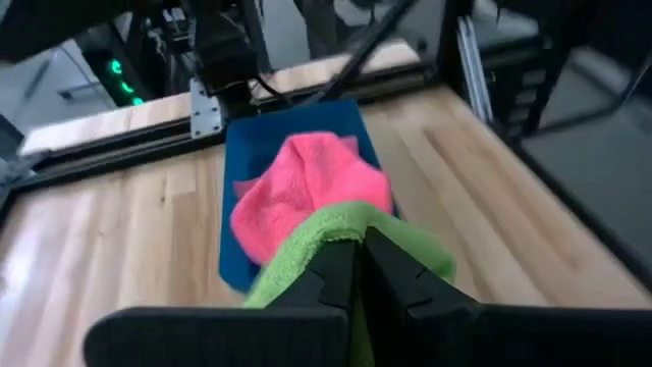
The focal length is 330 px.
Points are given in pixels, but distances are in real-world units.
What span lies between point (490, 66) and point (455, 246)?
36.9 cm

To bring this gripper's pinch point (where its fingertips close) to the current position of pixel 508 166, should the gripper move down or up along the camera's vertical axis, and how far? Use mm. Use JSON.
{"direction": "up", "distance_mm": 46}

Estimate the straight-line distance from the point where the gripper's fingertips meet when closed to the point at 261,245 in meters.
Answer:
0.231

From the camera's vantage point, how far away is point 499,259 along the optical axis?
36.3 cm

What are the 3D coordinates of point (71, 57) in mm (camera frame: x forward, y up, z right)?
(2780, 1099, -2188)

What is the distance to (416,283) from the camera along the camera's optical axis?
67 millimetres

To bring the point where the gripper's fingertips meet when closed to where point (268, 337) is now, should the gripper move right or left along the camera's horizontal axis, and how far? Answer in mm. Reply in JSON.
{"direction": "left", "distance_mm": 16}

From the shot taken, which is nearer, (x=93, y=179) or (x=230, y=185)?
(x=230, y=185)

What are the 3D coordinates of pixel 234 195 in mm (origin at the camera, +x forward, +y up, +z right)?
(393, -10, -111)

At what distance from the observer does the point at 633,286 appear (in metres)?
0.329

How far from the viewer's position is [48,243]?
44.4 cm

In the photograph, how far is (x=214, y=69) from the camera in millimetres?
443

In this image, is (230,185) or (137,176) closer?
(230,185)

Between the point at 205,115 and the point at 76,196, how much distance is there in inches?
9.03

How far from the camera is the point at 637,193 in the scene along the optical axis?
0.408 meters

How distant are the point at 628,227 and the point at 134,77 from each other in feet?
6.773

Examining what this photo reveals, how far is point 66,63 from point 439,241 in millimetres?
3576

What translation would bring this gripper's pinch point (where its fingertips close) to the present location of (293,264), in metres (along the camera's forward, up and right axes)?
(-0.019, -0.002, -0.020)

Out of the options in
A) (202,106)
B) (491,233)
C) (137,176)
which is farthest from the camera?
(202,106)

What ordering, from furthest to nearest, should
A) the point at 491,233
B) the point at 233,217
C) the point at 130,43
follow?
1. the point at 130,43
2. the point at 491,233
3. the point at 233,217

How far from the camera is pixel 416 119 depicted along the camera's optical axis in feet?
1.740

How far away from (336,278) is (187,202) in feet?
1.466

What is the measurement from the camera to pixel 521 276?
347 millimetres

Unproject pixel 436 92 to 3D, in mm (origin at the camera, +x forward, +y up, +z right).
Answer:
(571, 164, 188)

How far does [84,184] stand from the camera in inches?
20.26

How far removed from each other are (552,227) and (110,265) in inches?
21.22

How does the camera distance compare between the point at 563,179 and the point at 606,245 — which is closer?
the point at 606,245
